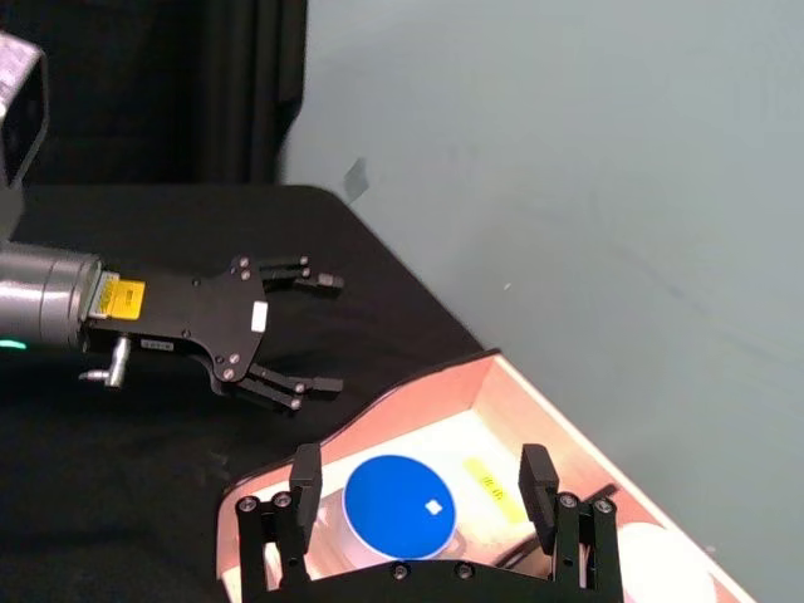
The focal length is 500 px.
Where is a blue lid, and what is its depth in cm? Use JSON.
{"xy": [397, 503], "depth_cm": 22.0}
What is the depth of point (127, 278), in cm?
29.1
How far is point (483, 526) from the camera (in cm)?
28.9
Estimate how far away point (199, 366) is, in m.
0.45
